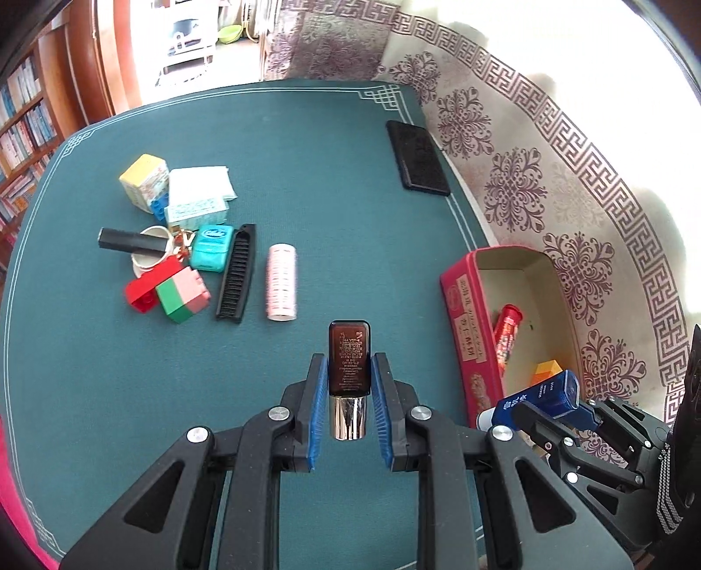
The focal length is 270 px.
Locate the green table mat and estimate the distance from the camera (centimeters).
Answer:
(307, 176), 31.4 centimeters

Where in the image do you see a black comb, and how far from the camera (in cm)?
(238, 274), 23.8 cm

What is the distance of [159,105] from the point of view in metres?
0.317

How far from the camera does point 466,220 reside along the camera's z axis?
1.152 ft

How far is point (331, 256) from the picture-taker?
281mm

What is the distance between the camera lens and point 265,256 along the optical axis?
26.4cm

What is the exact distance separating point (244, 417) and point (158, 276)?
148 millimetres

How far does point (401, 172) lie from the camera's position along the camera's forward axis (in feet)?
1.142

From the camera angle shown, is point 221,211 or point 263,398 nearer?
point 263,398

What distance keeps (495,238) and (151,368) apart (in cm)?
46.9

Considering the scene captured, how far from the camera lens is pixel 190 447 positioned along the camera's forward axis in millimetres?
58

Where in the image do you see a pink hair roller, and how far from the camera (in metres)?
(281, 283), 0.234 metres

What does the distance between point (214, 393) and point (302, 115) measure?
41.0cm

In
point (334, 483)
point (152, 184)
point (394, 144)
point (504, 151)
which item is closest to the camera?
point (334, 483)

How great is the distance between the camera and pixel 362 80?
0.422 metres

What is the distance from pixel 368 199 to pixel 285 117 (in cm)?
20.4

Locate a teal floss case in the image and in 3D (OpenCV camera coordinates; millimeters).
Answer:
[211,248], at (-132, -44, 237)

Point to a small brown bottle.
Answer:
[349, 355]

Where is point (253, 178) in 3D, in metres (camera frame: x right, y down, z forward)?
(-0.115, -0.140, 0.296)

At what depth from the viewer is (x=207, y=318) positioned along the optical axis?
0.229 metres

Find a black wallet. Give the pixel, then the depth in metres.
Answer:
(417,156), 0.367 metres

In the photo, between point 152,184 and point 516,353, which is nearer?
point 152,184

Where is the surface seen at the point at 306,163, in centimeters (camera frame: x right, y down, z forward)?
(-5.3, -16.9, 32.2)
